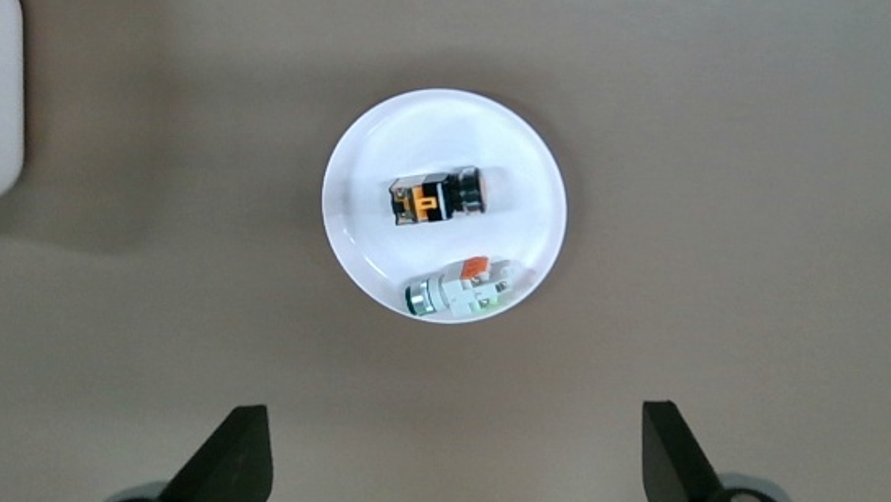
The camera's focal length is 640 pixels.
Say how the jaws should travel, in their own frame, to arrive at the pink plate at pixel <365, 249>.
left: 90 mm, down: 30 mm, forward: 334 mm
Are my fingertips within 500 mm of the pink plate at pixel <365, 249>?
yes
